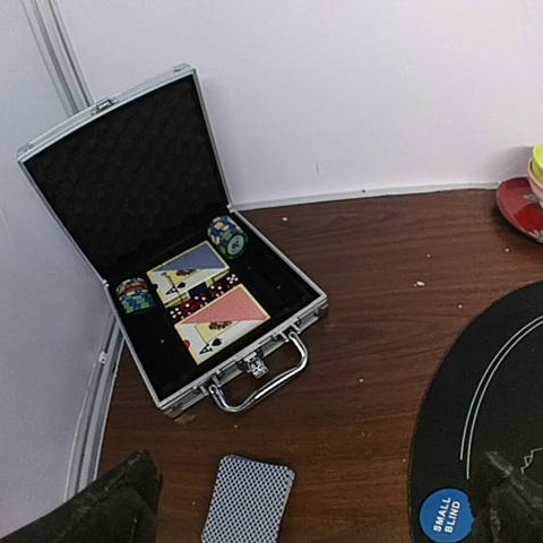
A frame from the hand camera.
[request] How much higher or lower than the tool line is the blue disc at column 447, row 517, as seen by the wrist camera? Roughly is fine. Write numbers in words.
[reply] Down: two hundred millimetres
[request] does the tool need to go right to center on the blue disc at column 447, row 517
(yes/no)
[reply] Yes
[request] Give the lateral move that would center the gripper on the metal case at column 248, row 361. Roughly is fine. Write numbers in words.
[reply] Left: sixty-three millimetres
